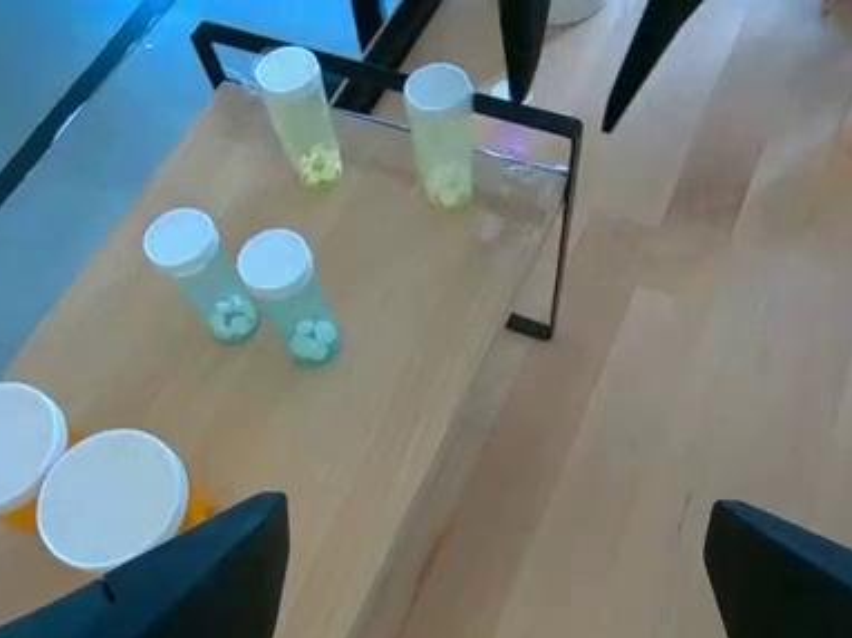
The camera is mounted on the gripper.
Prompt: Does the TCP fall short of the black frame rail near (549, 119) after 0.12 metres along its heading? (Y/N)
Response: Y

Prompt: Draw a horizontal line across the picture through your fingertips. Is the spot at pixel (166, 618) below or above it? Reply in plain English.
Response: The spot at pixel (166, 618) appears below the fingertips in the picture.

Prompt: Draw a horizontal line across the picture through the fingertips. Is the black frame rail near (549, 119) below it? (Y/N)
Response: N.

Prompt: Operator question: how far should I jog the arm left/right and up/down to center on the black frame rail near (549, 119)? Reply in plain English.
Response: Shift it 0.04 metres to the right and 0.07 metres up.

